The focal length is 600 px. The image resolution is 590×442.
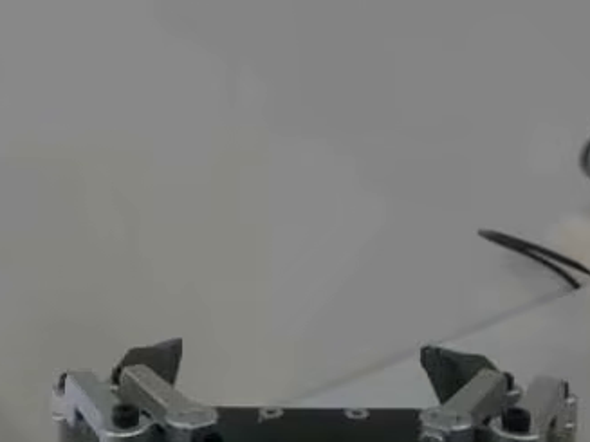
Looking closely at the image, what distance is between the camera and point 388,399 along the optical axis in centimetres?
63.7

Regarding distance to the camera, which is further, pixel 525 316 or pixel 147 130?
pixel 525 316

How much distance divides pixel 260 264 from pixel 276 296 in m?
0.043

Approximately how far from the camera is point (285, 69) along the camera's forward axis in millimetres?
625

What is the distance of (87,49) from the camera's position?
0.608 m

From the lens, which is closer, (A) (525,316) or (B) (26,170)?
(B) (26,170)

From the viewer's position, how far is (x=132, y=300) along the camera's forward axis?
67.3 centimetres

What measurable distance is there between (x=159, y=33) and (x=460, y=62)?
0.317 meters

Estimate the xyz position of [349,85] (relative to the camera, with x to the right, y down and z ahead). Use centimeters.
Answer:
(5.6, -14.3, 63.3)

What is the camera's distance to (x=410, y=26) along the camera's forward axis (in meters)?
0.623

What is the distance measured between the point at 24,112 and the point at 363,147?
1.195 ft

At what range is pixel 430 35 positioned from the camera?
627 mm

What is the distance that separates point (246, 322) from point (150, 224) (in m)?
0.156

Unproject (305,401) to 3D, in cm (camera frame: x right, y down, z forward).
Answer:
(1.2, 21.0, 69.8)

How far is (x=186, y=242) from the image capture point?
66.1cm

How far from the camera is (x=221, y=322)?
684 millimetres

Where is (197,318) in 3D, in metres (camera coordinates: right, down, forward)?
(-0.113, 0.112, 0.681)

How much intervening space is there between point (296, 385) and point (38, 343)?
0.306 m

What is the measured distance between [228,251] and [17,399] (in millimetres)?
314

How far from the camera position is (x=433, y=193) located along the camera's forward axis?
66.4 centimetres
